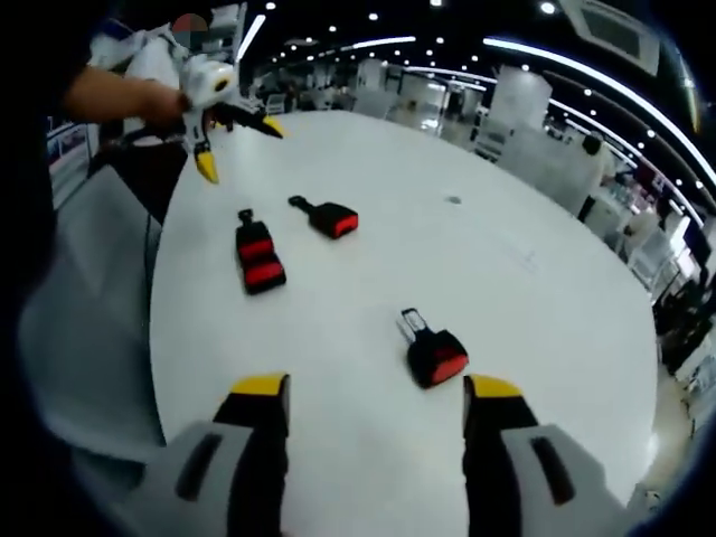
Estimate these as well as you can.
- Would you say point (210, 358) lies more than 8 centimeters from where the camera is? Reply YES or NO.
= YES
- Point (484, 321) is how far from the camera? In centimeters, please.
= 26.6
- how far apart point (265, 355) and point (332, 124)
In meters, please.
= 1.197
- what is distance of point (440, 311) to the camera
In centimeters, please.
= 27.1
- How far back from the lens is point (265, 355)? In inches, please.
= 8.3
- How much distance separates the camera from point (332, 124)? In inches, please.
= 41.1
